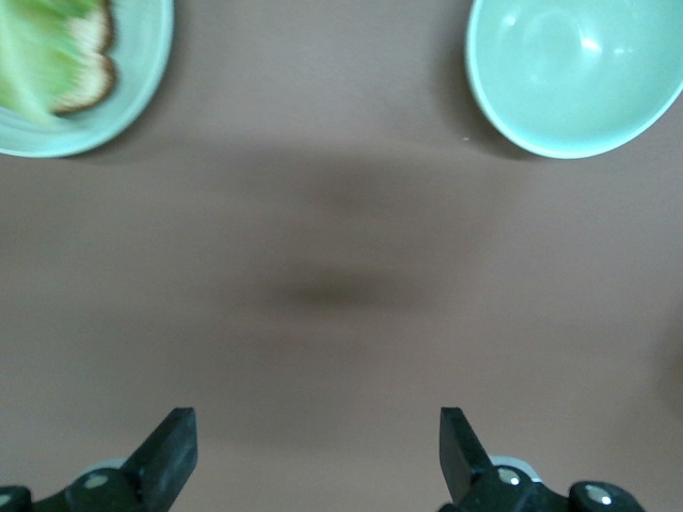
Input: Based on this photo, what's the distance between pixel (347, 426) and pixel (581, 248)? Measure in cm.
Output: 25.3
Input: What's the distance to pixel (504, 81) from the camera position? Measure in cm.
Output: 27.1
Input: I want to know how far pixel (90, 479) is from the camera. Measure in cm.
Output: 10.3
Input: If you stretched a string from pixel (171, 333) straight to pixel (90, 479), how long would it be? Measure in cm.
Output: 25.7
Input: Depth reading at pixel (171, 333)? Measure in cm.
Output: 34.6
